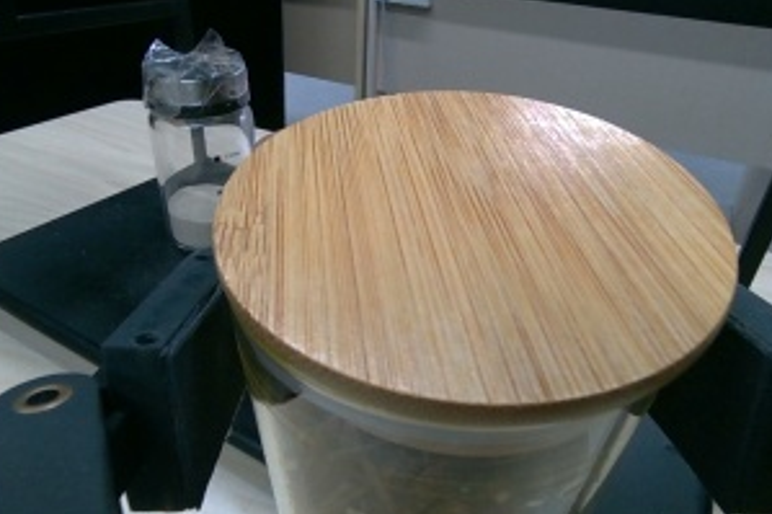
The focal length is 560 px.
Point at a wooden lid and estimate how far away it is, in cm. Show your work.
Pixel: (473, 251)
Opposite edges: (218, 257), (734, 257)
Size in the image = 734 - 218 = 516 px
Real size ≈ 5.3 cm
Depth = focal length * real size / size in the image = 560 * 5.3 / 516 = 5.8 cm
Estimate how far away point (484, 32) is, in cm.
155.2
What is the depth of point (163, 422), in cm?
6.5
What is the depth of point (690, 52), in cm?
134.3
